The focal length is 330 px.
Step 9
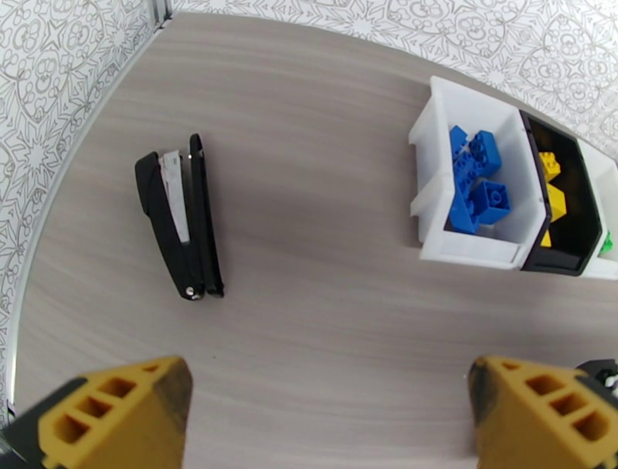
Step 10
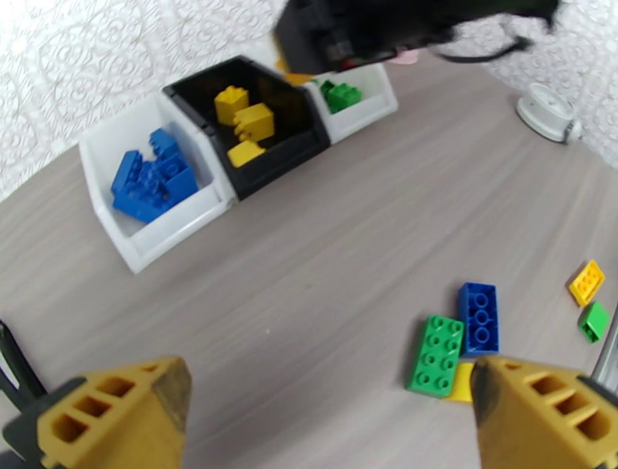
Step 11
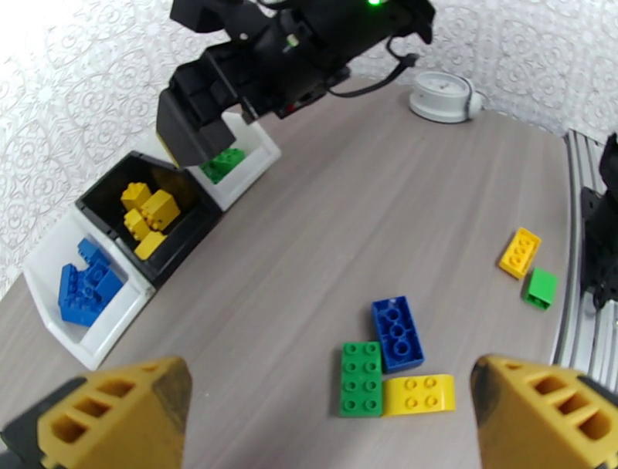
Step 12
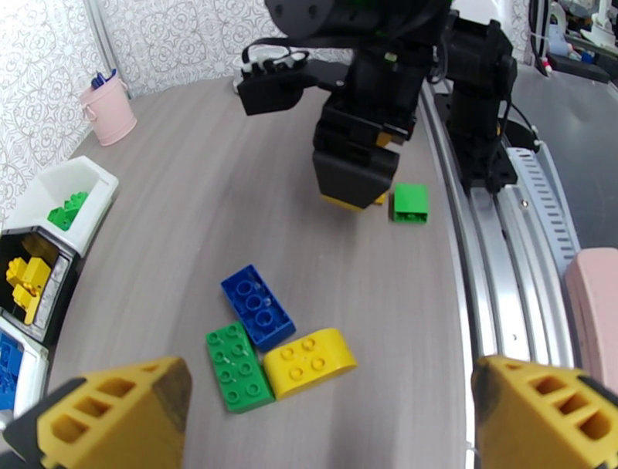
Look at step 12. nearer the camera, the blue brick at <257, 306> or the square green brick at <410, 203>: blue brick
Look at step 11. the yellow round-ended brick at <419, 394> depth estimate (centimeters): 21.8
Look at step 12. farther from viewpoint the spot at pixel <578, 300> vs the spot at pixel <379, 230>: spot at pixel <379, 230>
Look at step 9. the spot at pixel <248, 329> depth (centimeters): 25.5
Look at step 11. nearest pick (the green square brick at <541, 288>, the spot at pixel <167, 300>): green square brick at <541, 288>
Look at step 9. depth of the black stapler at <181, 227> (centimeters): 25.0
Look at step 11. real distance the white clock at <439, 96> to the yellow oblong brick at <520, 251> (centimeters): 30.5
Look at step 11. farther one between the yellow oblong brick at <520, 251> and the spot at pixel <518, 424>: yellow oblong brick at <520, 251>
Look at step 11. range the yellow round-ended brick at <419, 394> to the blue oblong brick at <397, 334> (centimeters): 6.0
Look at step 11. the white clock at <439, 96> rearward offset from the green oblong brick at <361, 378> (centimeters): 25.5
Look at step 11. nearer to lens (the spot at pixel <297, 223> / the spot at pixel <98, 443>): spot at pixel <98, 443>
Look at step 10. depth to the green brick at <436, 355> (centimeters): 22.0
